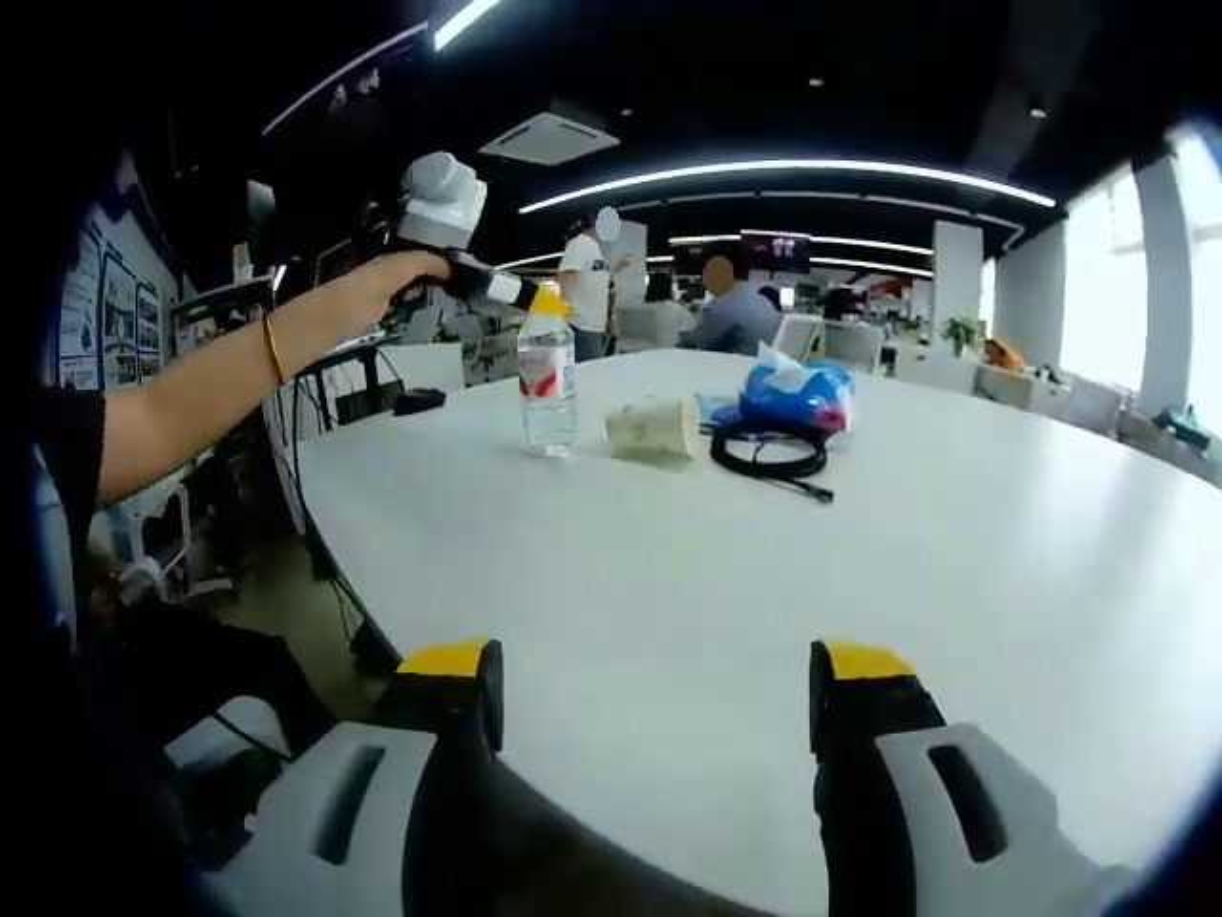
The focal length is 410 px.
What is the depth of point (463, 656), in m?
0.089
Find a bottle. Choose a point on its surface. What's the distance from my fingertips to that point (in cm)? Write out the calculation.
Where the fingertips would meet: at (681, 631), depth ≈ 12.8 cm
Bottle: at (545, 339), depth ≈ 37.0 cm
Ahead = object depth - fingertip depth = 37.0 - 12.8 = 24.2 cm
Right of the fingertips ≈ -11.1 cm
Down from the fingertips ≈ -17.8 cm
Total distance = √(ahead² + right² + down²) = √(24.2² + (-11.1)² + (-17.8)²) = 32.0 cm
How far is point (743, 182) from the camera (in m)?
4.325
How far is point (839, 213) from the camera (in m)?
4.491
